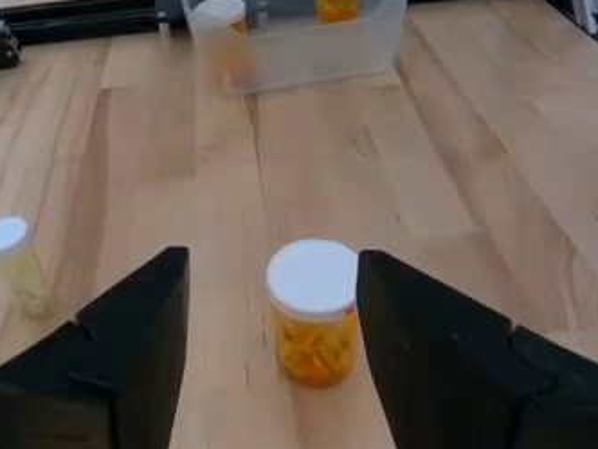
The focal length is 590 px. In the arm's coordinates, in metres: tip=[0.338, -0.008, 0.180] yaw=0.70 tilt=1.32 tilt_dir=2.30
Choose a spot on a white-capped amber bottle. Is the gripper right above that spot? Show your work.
White-capped amber bottle: at (312, 309)
Where the gripper would land: below the image
Offset right in the image ≈ 0.014 m
Offset up in the image ≈ 0.098 m
Image right, in the arm's axes = (cos(yaw), sin(yaw)) = (cos(0.70), sin(0.70)) = (0.765, 0.644)
Image up, in the arm's axes = (-sin(yaw), cos(yaw)) = (-0.644, 0.765)
Move = offset right × image right + offset up × image up = 0.014 × (0.765, 0.644) + 0.098 × (-0.644, 0.765) = (-0.052, 0.084) m
New position = tip + move = (0.338, -0.008) + (-0.052, 0.084) = (0.286, 0.076) m
Length of the move = √((-0.052)² + 0.084²) = 0.099 m
Lined up (within 0.02 m)? 0.099 ≥ 0.02, so no
